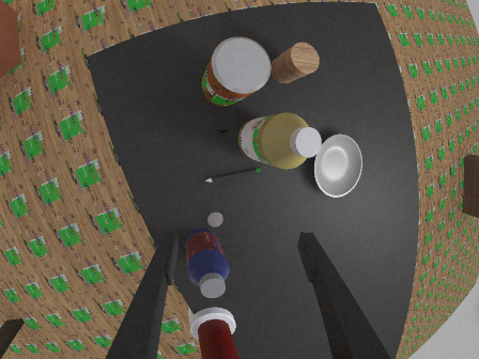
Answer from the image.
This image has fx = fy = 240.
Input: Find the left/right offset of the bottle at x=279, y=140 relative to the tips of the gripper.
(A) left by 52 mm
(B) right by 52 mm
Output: B
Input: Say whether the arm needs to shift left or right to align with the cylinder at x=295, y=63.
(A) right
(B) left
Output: A
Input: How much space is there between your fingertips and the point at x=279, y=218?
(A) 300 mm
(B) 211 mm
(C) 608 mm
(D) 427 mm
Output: A
